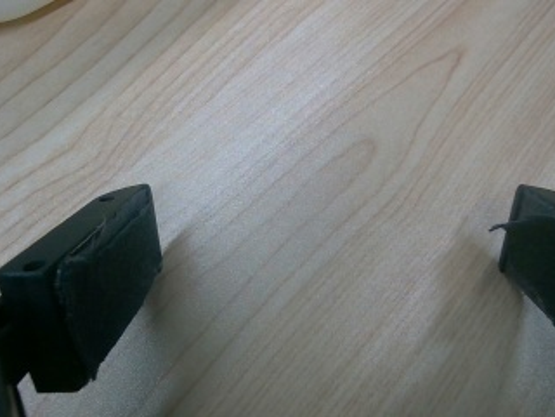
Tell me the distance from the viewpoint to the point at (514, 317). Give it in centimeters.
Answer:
About 8.9 centimeters from the camera.
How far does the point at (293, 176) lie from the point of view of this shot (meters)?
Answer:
It's roughly 0.108 meters from the lens.
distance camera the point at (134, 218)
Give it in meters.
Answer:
0.080 meters.
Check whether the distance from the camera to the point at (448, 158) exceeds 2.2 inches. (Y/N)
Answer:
Y.
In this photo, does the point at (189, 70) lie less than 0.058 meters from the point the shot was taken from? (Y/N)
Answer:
N.
